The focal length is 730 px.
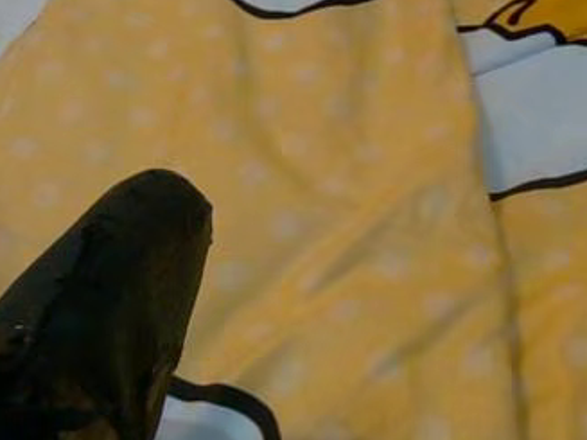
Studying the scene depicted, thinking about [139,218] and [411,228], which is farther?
[411,228]

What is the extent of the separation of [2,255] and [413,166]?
161 mm

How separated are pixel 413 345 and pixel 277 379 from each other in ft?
0.15

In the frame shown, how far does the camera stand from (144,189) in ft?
0.31

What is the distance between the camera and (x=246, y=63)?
0.33m

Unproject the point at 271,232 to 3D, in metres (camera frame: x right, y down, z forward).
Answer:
(-0.007, 0.004, 0.291)

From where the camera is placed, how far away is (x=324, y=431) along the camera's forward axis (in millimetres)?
239

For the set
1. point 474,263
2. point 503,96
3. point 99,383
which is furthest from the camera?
point 503,96

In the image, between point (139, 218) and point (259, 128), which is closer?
point (139, 218)

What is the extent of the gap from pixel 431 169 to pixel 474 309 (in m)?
0.06

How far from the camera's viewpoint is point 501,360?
24.1 centimetres

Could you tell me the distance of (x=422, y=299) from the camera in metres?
0.26

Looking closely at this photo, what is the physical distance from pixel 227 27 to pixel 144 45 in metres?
0.04

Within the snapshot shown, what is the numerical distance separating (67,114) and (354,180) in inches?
5.02

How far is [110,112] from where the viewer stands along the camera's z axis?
1.070 feet

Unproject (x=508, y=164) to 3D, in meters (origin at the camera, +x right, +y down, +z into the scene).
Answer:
(0.092, -0.023, 0.300)

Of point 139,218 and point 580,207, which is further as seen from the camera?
point 580,207

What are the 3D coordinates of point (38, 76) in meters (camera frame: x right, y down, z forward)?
(-0.114, -0.066, 0.345)

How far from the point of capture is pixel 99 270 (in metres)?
0.08

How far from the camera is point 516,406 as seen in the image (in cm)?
23.0

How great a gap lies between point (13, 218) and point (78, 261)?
24.0cm

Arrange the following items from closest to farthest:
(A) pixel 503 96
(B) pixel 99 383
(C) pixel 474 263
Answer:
(B) pixel 99 383, (C) pixel 474 263, (A) pixel 503 96

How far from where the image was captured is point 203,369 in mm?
261
